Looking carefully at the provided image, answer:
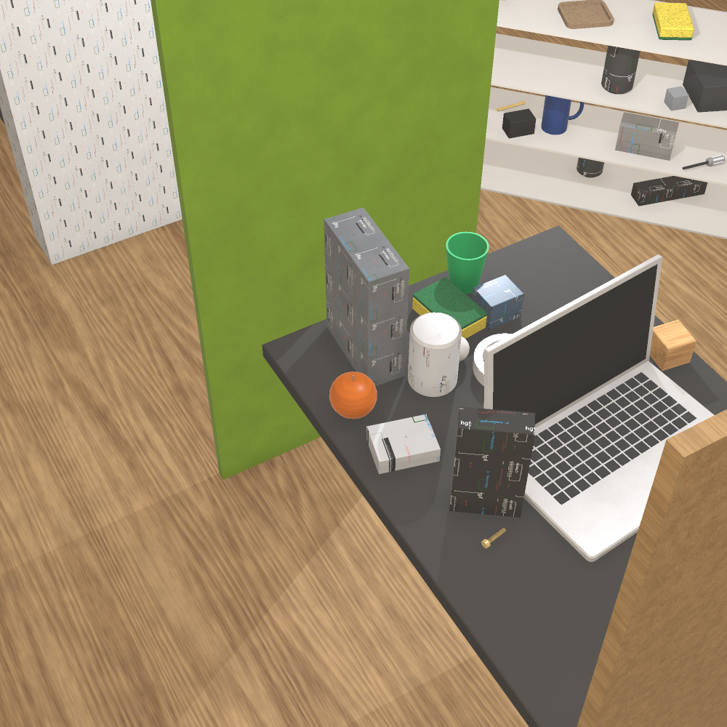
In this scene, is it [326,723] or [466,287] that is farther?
[326,723]

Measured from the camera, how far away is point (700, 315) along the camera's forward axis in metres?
2.69

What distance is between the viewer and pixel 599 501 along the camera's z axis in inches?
60.96

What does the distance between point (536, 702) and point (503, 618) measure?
0.385ft

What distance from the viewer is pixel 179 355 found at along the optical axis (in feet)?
8.50

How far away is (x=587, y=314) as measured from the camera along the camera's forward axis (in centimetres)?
156.3

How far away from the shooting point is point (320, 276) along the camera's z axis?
2102 millimetres

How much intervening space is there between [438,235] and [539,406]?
67.0cm

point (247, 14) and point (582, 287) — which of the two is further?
point (582, 287)

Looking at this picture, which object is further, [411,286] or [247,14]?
[411,286]

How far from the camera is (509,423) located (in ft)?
4.68

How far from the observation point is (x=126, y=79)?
2565mm

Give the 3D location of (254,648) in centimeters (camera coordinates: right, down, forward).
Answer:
(-19.9, 52.2, 209.0)

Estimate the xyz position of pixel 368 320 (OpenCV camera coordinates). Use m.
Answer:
(0.008, -0.059, 1.598)

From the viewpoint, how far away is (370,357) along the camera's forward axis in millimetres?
1653

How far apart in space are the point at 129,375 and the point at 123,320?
0.18m

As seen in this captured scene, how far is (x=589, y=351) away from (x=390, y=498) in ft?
1.15
